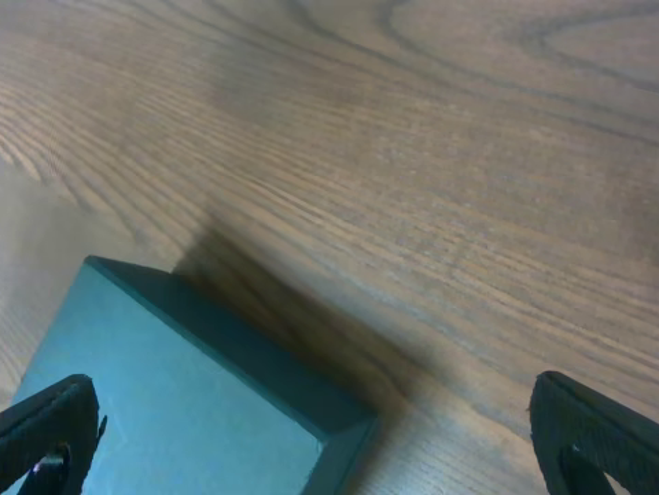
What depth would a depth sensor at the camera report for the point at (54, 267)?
About 421 millimetres

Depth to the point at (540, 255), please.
About 262 millimetres

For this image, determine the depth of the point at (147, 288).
About 289 millimetres

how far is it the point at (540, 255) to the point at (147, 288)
About 244 millimetres

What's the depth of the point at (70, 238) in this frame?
About 420 millimetres

